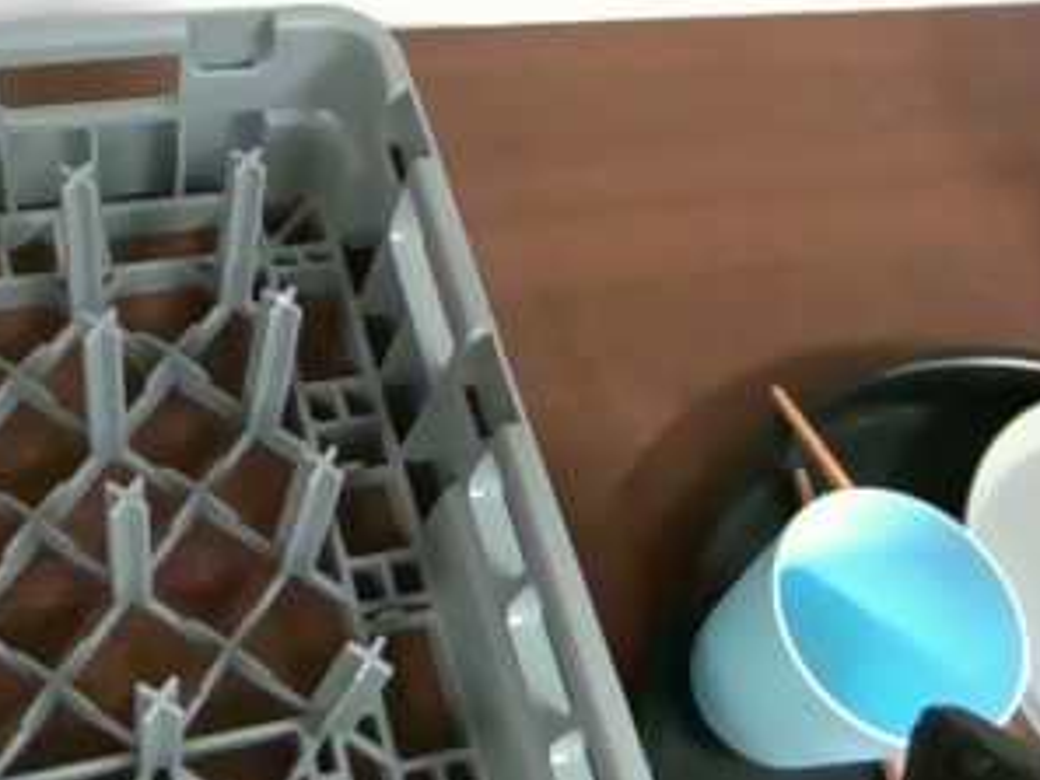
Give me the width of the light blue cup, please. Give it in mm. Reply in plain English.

Around 97 mm across.

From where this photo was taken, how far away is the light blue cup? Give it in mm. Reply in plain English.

350 mm.

